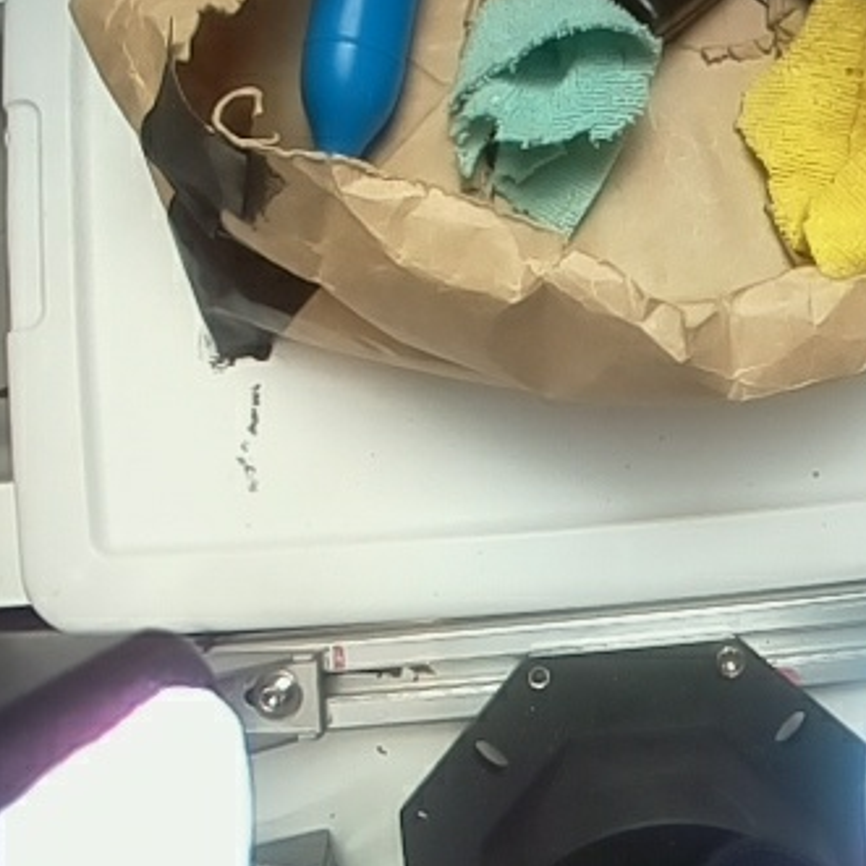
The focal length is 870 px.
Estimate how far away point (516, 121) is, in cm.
26.3
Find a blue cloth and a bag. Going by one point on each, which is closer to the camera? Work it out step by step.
Blue cloth: pixel (558, 92), depth ≈ 26.6 cm
Bag: pixel (521, 276), depth ≈ 17.9 cm
Depths: 17.9 < 26.6
Closer to the camera: bag
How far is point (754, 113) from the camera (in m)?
0.290
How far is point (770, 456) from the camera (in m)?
0.279
